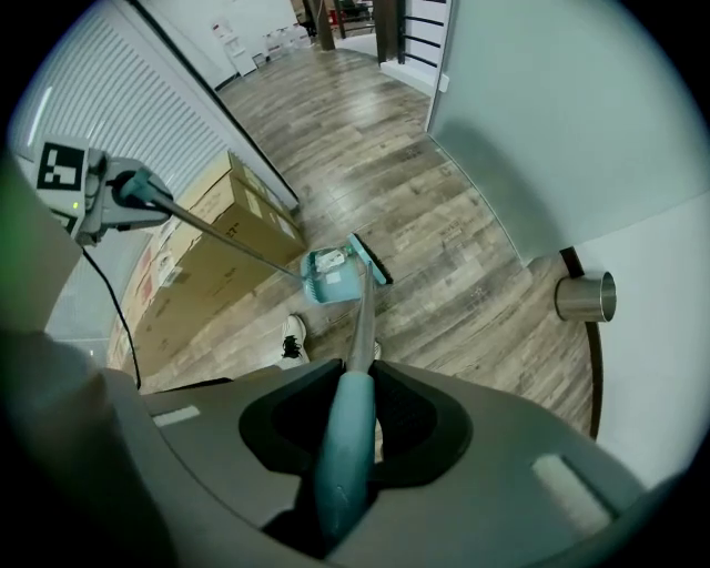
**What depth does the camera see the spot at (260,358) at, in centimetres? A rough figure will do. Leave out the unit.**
74

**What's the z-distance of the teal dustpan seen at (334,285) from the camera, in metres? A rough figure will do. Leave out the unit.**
0.73

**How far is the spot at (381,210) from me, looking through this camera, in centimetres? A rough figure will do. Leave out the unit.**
75

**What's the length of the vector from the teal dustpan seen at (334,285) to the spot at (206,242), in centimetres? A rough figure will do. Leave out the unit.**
50

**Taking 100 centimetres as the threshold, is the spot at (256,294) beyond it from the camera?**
no

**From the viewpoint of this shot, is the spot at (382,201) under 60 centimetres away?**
no

